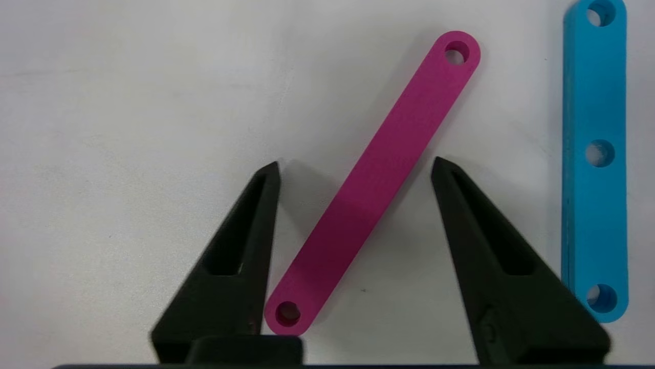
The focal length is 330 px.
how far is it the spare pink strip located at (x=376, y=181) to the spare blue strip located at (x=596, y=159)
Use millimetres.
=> 82 mm or so.
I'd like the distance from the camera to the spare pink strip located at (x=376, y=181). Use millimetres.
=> Approximately 118 mm.
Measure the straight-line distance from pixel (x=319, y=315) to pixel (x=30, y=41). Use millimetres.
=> Just about 160 mm.
